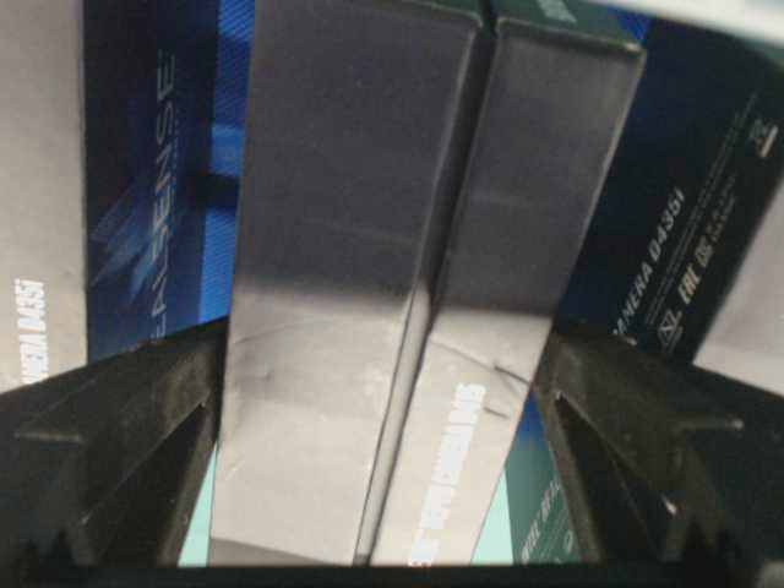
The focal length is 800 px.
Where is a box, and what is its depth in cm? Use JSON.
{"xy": [365, 88], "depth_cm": 11.1}
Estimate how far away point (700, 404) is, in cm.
9.9
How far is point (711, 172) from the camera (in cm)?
13.8
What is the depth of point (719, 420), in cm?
9.4
